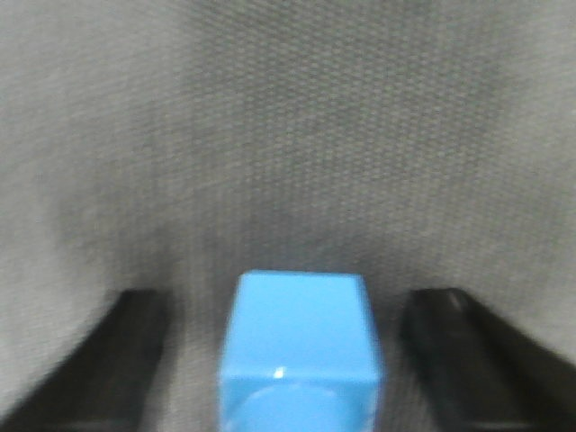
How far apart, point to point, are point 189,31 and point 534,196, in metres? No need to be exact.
0.09 metres
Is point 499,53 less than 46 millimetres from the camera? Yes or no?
no
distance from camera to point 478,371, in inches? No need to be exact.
3 inches
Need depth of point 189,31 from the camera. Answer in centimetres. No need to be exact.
10 centimetres
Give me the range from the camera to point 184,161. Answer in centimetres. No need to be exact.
11 centimetres
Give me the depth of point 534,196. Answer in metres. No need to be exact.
0.10 metres
